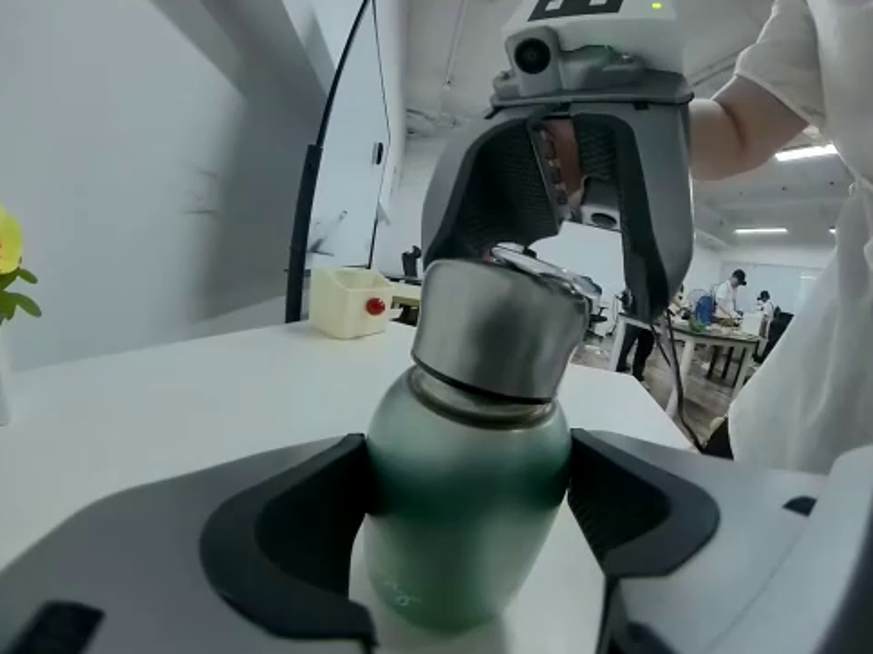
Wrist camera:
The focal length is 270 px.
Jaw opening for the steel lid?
Roughly 0.050m.
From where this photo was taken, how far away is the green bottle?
About 0.073m from the camera.
